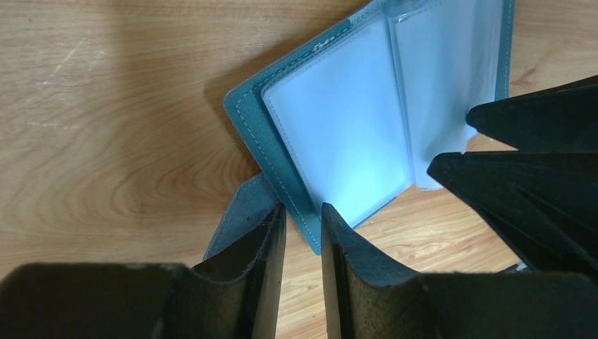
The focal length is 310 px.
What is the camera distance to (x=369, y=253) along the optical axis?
8.6 centimetres

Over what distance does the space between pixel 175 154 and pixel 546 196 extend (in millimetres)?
141

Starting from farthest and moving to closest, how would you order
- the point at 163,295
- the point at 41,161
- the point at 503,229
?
the point at 503,229
the point at 41,161
the point at 163,295

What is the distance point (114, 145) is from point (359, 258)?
91mm

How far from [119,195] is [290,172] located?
0.067 m

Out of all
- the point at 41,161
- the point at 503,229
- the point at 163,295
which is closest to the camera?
the point at 163,295

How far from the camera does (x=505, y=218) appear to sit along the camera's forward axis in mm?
132

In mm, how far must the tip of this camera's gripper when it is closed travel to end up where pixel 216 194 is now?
41

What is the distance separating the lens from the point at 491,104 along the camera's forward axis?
0.518ft

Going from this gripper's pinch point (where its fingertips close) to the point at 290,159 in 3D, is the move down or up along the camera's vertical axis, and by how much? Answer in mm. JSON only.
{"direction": "up", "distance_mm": 23}

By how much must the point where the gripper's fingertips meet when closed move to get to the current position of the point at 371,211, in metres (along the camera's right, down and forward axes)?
(0.038, 0.004, 0.020)

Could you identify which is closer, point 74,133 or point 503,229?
point 74,133

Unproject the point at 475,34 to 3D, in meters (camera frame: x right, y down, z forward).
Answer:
(0.082, -0.066, 0.145)

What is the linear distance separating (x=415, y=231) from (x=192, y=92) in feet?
0.573

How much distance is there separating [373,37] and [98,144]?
0.110 metres

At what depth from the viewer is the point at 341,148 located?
13.8 cm

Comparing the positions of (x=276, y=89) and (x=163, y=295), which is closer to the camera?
(x=163, y=295)

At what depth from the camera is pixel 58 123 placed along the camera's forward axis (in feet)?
0.317

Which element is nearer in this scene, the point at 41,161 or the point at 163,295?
the point at 163,295

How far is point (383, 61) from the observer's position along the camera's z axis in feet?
0.425

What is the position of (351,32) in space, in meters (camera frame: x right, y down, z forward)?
(0.018, -0.054, 0.118)

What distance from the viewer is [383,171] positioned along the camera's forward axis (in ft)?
0.521

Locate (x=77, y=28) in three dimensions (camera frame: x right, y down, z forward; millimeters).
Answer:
(-67, -43, 89)

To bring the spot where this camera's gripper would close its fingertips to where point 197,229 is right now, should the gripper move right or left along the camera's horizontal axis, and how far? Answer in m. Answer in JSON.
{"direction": "left", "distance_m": 0.047}

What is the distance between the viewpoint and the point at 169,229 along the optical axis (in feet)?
0.425

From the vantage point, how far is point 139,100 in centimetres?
10.4

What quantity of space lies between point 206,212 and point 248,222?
19mm
